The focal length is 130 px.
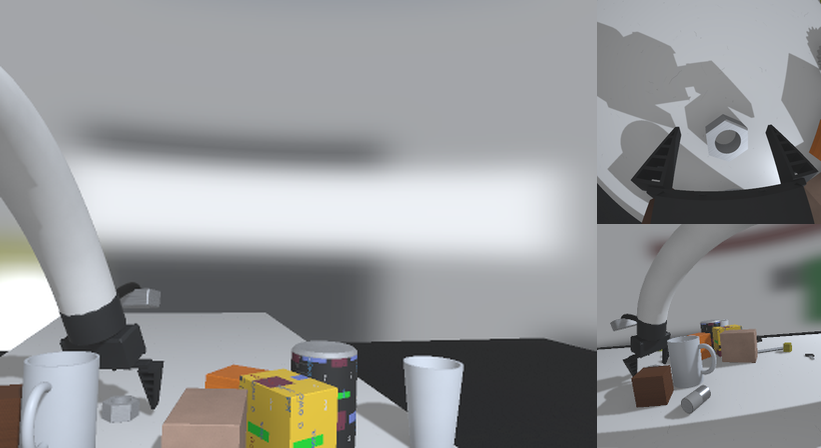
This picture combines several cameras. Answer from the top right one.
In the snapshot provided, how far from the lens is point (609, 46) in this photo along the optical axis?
0.108 meters

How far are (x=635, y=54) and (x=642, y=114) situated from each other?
0.065m

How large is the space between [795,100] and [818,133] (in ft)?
0.235

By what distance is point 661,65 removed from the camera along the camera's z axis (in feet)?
0.387

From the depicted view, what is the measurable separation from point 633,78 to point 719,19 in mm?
108

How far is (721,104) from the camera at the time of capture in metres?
0.130

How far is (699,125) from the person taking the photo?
0.437 feet

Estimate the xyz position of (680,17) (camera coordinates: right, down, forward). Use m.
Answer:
(-0.031, -0.097, 0.108)

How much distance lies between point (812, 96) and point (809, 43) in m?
0.072

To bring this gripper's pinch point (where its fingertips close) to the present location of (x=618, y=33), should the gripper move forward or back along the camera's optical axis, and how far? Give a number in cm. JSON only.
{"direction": "back", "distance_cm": 1.8}

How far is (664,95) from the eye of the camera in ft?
0.409

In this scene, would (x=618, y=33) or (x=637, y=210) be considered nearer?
(x=618, y=33)

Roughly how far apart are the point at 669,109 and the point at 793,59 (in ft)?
0.497

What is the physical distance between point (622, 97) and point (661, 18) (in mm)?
95

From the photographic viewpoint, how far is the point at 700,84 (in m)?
0.124

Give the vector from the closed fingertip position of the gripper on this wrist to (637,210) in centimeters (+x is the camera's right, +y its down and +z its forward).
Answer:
(-14.6, 15.9, 3.9)

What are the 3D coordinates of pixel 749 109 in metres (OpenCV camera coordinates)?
(0.043, -0.003, 0.132)

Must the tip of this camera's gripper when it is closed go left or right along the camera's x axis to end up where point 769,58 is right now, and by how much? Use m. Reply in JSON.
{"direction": "right", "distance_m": 0.050}

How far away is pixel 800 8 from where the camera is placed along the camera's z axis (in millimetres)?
106

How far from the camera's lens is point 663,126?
132 millimetres

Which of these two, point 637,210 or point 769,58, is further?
point 637,210

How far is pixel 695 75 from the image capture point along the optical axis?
0.122m

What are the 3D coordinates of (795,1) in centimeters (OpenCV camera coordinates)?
(11.6, -15.3, 10.3)
